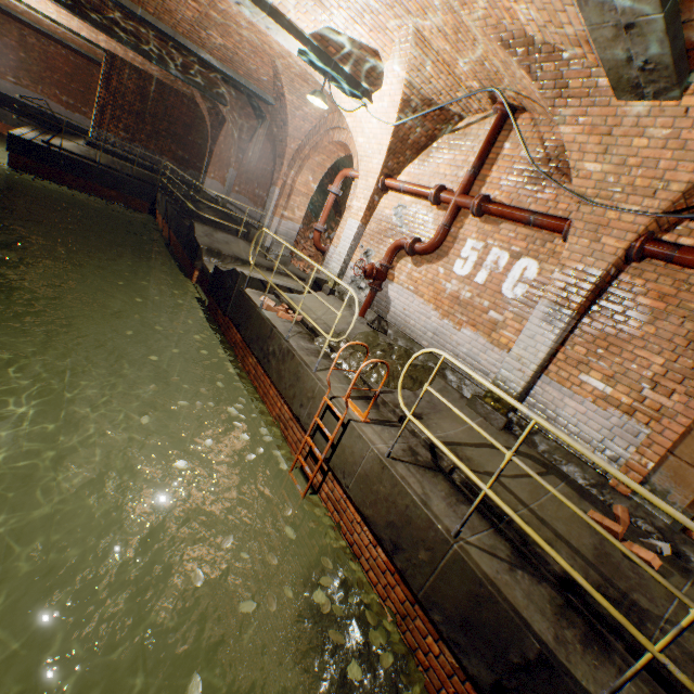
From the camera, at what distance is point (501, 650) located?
8.56ft

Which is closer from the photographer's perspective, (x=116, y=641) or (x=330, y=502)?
(x=330, y=502)

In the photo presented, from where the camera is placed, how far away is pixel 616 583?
10.6 feet

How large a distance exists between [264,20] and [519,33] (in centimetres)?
394

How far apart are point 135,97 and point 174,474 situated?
17314mm

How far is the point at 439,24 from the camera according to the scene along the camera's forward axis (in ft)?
14.8

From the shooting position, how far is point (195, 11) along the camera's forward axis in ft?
24.5

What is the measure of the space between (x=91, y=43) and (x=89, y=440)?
16629mm

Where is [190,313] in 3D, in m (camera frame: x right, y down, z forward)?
(-4.76, -1.00, 10.54)

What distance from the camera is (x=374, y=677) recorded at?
3504mm

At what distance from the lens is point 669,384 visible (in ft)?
12.5

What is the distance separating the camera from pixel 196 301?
29.3ft

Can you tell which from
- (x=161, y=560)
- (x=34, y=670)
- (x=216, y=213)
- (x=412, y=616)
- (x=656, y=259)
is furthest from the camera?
(x=216, y=213)

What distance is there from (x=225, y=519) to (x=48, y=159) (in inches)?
630

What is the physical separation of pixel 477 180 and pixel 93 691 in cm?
969

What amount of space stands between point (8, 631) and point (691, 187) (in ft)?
34.1

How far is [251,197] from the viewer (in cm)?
1357

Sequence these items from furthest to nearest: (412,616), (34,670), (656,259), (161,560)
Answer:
(161,560) > (34,670) > (656,259) > (412,616)

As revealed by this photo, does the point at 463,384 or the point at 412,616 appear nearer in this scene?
the point at 412,616

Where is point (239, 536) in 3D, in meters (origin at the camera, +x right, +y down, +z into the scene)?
(-1.86, 3.27, 5.99)

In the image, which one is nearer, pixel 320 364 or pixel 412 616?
pixel 412 616

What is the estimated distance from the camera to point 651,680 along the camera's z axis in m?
2.58

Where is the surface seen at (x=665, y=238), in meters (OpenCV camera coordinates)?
(3.68, -1.26, 4.02)
